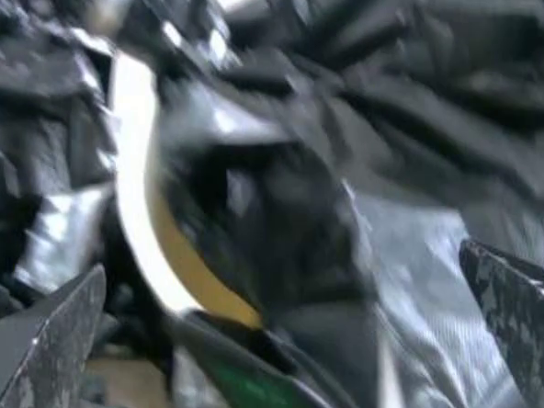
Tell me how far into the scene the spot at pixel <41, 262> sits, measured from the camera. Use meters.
It's 0.516 m away.
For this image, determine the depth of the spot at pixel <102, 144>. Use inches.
Close to 25.3 in.
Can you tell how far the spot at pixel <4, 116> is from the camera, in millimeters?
That's 563 mm.
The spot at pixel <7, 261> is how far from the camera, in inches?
It's 20.6 in away.
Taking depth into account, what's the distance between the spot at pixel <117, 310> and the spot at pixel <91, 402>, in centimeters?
About 10.0 cm apart.
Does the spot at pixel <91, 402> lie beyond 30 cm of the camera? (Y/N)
Y
